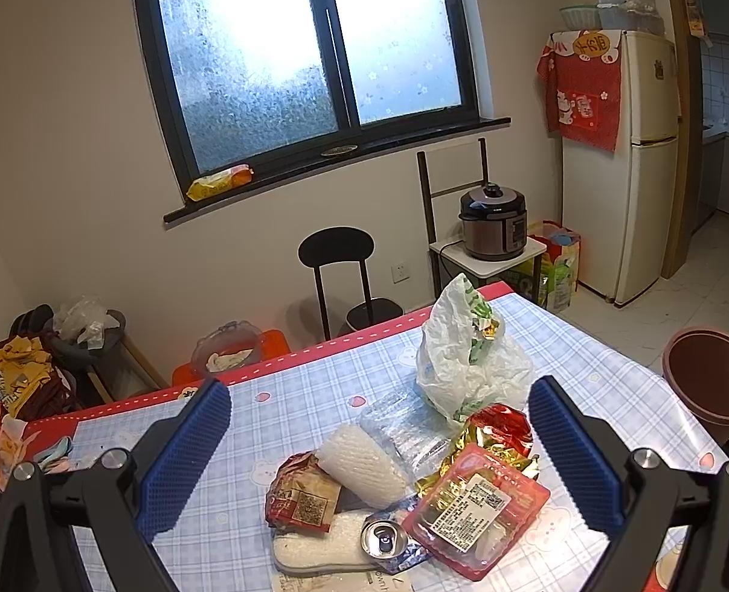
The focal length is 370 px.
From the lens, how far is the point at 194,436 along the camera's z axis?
9.1cm

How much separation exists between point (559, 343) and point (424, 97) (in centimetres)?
140.2

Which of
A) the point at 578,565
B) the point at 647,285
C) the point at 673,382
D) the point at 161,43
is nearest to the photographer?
the point at 578,565

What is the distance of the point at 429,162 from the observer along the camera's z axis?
1.539 metres

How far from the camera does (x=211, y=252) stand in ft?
4.367

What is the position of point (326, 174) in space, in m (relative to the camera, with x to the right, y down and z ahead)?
(-0.151, -0.471, 1.392)

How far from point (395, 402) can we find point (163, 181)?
114.7cm

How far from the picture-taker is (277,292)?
1.516 metres

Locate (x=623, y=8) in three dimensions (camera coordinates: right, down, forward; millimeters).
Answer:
(1096, -1222, 921)

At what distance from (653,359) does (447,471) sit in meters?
1.501

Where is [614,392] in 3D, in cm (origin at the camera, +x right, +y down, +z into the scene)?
(38.7, 15.7, 47.1)

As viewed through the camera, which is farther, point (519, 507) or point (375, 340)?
point (375, 340)

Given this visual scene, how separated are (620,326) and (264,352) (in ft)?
5.432

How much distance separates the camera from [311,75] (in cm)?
131.5

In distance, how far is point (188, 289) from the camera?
4.425ft

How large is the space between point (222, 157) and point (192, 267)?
0.445 meters

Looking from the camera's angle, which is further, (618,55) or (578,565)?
(618,55)

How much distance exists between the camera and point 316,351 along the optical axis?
748 millimetres

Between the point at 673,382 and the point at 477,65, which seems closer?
the point at 673,382

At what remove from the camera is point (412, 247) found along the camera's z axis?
5.597 feet

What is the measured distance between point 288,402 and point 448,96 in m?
1.606

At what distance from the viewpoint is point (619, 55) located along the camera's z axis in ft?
3.349

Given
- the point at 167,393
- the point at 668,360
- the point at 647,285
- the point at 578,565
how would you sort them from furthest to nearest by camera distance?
the point at 647,285, the point at 167,393, the point at 668,360, the point at 578,565
